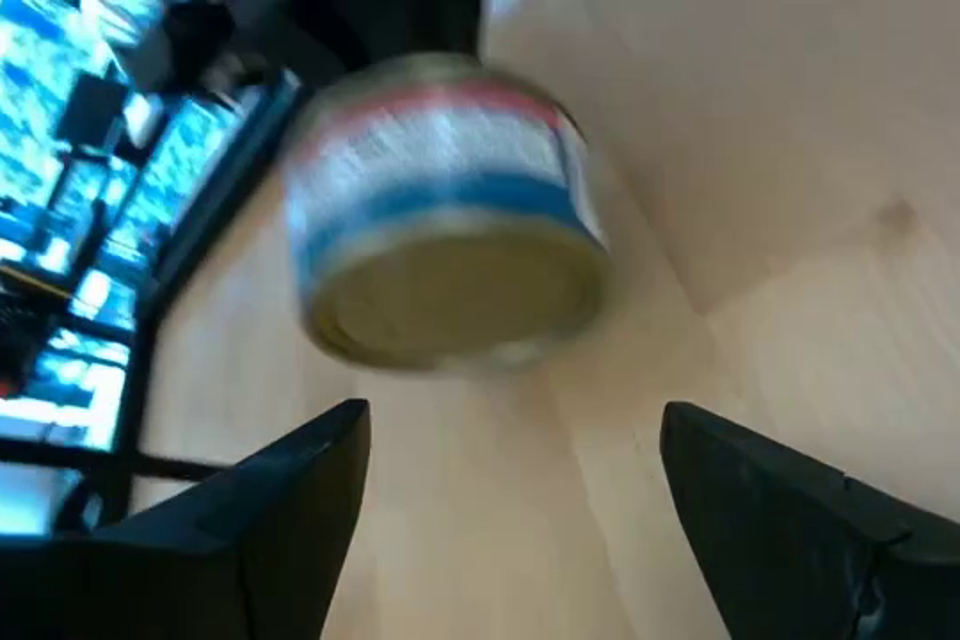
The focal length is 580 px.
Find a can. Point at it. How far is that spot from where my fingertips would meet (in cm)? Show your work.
Where the fingertips would meet: pixel (520, 426), depth ≈ 11.0 cm
Can: pixel (448, 239), depth ≈ 11.4 cm
Forward = object depth − fingertip depth = 11.4 − 11.0 = 0.4 cm
Right of the fingertips ≈ -1.4 cm
Down from the fingertips ≈ -3.6 cm
Distance = √(forward² + right² + down²) = √(0.4² + (-1.4)² + (-3.6)²) = 3.9 cm
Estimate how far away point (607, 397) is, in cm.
15.5
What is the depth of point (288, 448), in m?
0.080
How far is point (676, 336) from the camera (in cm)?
14.6
